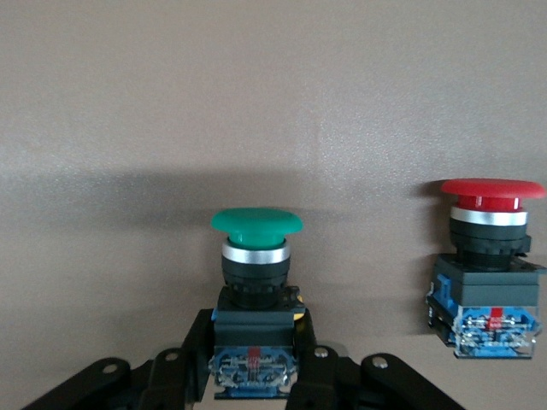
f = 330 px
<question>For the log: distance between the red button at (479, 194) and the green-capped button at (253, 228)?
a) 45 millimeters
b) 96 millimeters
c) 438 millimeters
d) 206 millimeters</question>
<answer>b)</answer>
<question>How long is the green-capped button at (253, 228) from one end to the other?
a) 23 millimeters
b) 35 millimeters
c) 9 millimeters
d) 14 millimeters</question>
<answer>b)</answer>
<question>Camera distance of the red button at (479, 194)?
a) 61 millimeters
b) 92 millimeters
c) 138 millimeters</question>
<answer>c)</answer>
